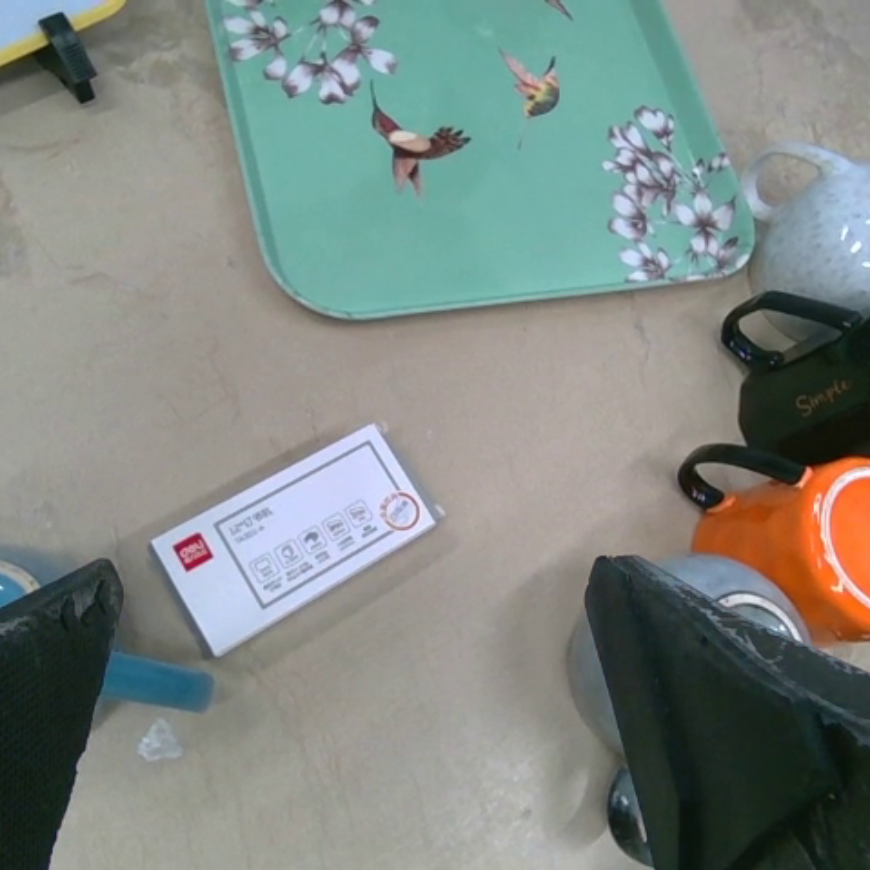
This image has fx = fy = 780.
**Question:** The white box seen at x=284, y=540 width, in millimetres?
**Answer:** Best guess: 54 millimetres.

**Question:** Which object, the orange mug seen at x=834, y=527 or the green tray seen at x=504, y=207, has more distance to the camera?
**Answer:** The green tray, it's more distant.

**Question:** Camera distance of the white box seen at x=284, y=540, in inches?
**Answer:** 13.0 inches or so.

